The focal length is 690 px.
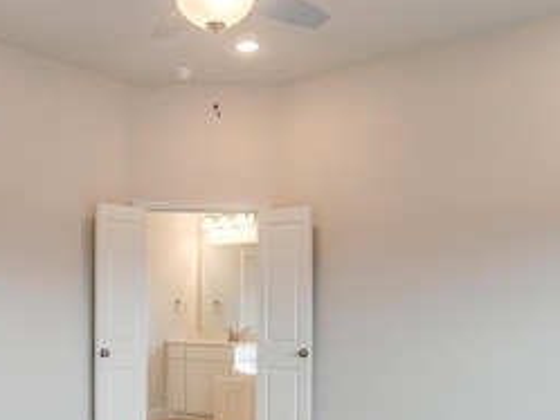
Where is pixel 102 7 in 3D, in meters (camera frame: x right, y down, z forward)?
(-1.05, -1.16, 4.11)

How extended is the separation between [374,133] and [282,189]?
83 centimetres

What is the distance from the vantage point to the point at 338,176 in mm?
5331

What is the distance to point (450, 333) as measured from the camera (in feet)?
15.4

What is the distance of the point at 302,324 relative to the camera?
5177mm

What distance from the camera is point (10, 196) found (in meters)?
4.45

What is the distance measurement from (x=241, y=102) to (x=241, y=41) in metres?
0.92

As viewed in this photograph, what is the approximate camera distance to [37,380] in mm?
4443

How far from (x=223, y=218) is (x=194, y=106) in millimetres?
2793

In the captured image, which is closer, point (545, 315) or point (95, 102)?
point (545, 315)

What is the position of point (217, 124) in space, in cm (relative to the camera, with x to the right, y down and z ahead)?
(-52, -65, 554)

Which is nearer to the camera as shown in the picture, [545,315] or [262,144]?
[545,315]

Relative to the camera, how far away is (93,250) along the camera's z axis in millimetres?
4967

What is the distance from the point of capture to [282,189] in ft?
18.3

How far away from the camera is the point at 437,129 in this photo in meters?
4.96

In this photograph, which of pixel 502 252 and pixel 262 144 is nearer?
pixel 502 252

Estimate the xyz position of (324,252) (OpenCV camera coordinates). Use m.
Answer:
(0.32, 0.34, 5.30)

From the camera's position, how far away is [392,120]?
16.9 ft

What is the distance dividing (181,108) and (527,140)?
2.48 meters

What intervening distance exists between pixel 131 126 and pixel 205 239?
121 inches

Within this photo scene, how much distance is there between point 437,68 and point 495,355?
1.96 m
